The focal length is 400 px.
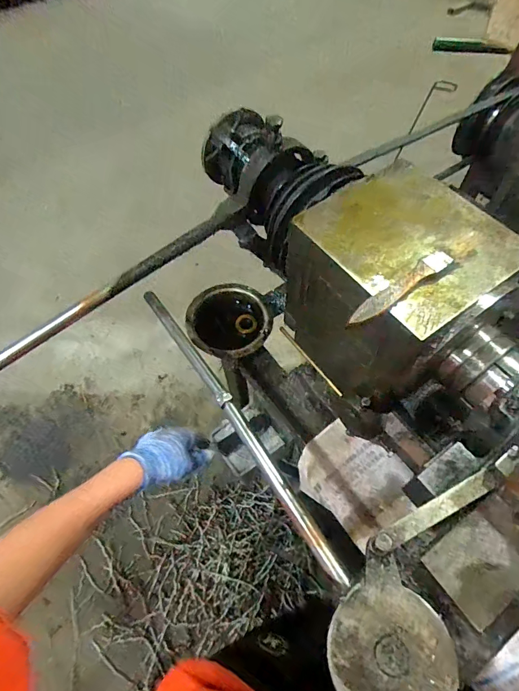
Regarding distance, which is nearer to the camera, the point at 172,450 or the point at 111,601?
the point at 172,450

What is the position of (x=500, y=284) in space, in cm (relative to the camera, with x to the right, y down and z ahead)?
(20.8, -5.2, 34.1)

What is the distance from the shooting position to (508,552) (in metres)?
0.361

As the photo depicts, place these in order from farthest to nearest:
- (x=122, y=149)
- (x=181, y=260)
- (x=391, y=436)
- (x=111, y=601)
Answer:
(x=181, y=260), (x=111, y=601), (x=122, y=149), (x=391, y=436)

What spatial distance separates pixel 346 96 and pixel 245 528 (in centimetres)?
146.0

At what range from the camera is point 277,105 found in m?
1.332

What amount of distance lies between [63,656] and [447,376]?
1280 millimetres

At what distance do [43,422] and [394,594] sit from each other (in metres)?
1.378

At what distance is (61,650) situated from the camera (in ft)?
3.578

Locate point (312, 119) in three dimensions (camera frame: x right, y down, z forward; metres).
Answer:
(0.189, -0.805, 1.405)

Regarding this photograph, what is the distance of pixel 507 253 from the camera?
35.7 centimetres

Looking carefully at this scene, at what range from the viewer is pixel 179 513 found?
121.5 cm

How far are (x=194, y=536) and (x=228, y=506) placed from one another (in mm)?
125

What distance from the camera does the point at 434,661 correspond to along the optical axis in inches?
12.40

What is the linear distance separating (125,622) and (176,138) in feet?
4.524

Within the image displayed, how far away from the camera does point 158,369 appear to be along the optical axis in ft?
4.895

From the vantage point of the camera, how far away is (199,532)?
1.164 metres

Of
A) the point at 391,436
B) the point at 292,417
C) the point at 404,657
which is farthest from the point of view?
the point at 292,417

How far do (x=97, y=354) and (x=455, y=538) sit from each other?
1.579 metres

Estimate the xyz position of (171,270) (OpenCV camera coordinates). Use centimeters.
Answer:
(-37.3, -31.8, 167.0)

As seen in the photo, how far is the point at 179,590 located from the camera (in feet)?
3.621

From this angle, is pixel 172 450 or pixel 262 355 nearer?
pixel 172 450

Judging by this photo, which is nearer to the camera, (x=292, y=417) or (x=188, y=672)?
(x=188, y=672)
